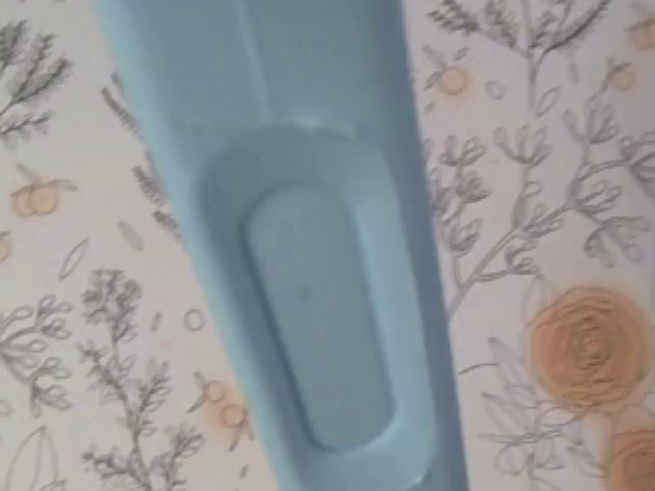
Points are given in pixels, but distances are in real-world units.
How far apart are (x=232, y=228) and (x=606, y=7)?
269mm

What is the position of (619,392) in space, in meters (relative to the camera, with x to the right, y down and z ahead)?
(0.090, 0.045, 0.274)

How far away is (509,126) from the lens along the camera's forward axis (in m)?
0.296

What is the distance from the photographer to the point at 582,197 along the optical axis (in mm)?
289

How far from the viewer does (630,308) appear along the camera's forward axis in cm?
28.0

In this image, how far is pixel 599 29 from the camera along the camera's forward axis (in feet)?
0.991

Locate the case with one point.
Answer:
(316, 228)

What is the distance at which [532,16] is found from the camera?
1.000ft

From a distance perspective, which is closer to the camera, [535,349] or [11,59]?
[535,349]

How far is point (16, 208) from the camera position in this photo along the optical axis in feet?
0.990

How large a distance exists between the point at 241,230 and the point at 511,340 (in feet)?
0.743

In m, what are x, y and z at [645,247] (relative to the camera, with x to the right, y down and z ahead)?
(0.100, 0.001, 0.284)

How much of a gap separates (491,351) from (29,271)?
5.67 inches

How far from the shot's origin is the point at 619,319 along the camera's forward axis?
27.9 centimetres

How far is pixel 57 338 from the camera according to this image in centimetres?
29.1

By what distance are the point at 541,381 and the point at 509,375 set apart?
1.0 cm
